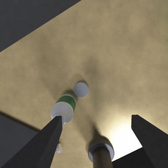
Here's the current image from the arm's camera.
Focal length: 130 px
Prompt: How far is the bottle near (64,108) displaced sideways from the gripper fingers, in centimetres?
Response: Left 6.6 cm

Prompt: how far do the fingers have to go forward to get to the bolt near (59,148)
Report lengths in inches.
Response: 10.4 in

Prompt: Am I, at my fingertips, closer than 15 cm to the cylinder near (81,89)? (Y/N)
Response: N

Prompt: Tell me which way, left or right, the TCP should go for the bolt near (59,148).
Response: Left

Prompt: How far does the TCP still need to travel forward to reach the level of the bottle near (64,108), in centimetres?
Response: 18.7 cm

